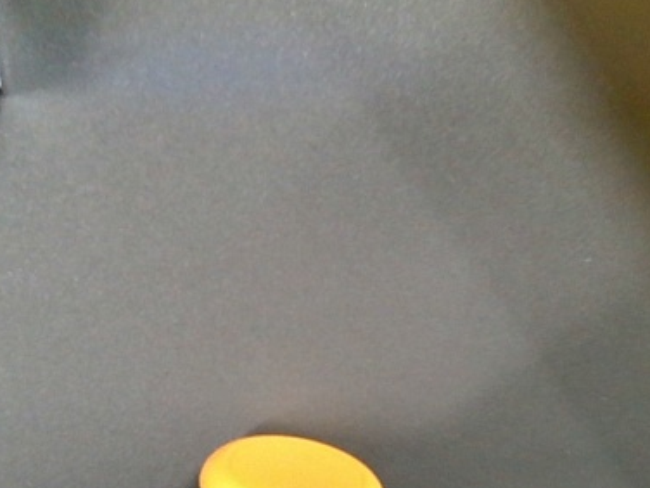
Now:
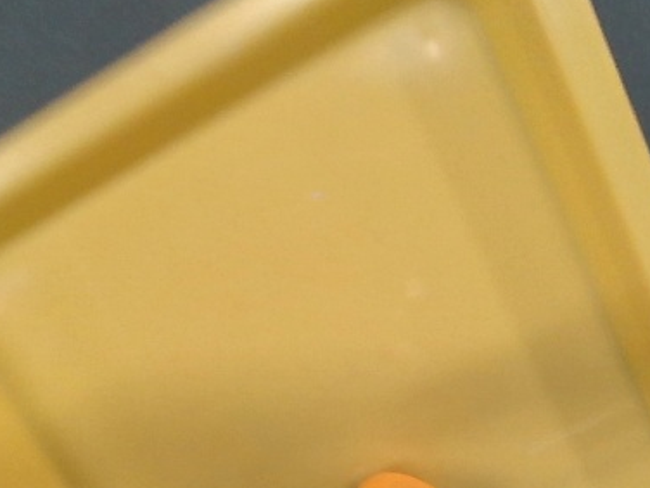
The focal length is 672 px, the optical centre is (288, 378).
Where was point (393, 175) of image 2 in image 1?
out of view
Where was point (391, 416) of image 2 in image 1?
out of view
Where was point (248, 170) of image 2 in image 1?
out of view
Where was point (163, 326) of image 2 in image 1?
out of view
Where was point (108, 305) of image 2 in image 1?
out of view
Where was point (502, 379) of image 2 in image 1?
out of view
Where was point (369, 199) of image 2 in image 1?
out of view
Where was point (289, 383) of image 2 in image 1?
out of view
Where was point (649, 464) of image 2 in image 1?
out of view
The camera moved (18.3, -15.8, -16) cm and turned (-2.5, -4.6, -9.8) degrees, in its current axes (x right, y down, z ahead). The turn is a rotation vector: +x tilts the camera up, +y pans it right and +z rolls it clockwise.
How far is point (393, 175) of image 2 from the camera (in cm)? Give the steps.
In image 1: out of view, so can't triangulate
Depth ≈ 23.3 cm
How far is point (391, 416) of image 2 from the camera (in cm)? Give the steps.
In image 1: out of view, so can't triangulate
Depth ≈ 25.9 cm
